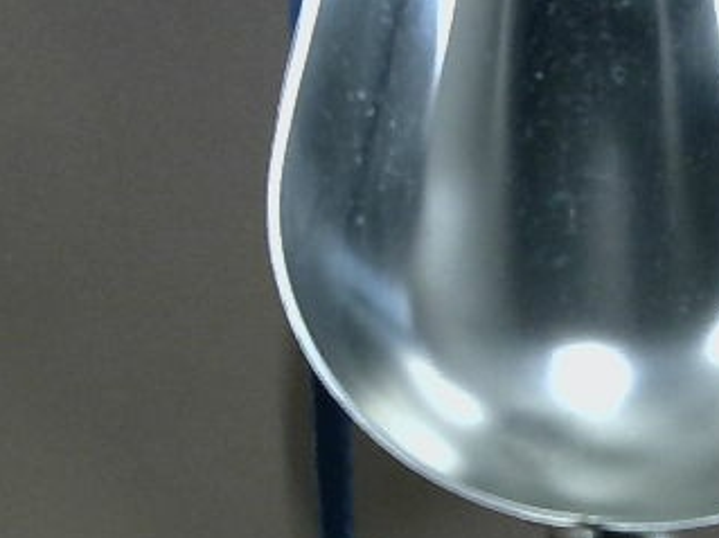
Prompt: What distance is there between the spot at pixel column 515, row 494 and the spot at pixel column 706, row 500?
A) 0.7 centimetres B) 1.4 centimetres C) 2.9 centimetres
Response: C)

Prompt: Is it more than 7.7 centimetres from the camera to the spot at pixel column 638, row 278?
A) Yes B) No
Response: A)

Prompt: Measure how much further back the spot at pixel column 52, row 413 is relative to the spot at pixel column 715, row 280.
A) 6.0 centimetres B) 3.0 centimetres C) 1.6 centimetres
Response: B)

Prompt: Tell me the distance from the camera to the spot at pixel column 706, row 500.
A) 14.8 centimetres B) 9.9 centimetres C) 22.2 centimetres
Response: A)

